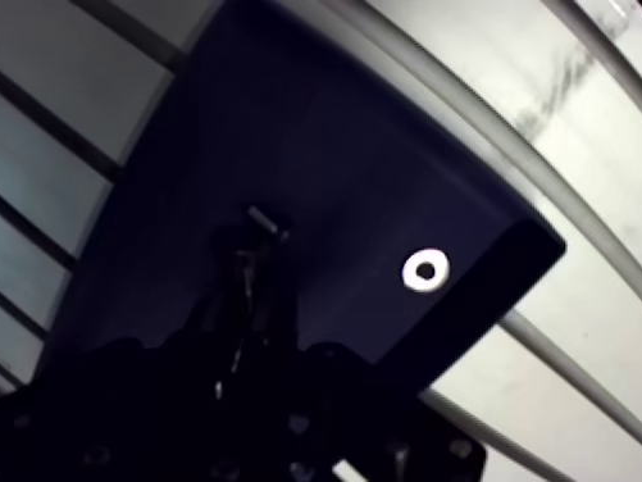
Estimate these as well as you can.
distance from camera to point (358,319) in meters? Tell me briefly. It's roughly 0.185 m from the lens.
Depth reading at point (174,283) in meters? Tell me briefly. Depth: 0.184 m.
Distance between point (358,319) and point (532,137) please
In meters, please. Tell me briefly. approx 0.093 m
